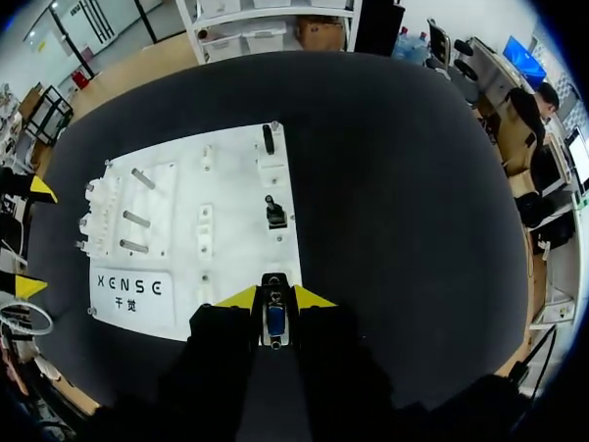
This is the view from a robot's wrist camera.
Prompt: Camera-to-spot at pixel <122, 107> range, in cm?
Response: Roughly 27.9 cm from the viewpoint.

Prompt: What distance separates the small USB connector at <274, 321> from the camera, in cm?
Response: I'd say 9.6 cm.

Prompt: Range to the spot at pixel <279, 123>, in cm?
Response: It's 24.1 cm away.

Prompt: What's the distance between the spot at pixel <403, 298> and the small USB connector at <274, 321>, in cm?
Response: That's roughly 15.8 cm.

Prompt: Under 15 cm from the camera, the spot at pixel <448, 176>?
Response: No

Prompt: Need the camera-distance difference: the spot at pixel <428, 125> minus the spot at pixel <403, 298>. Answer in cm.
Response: About 6.9 cm.

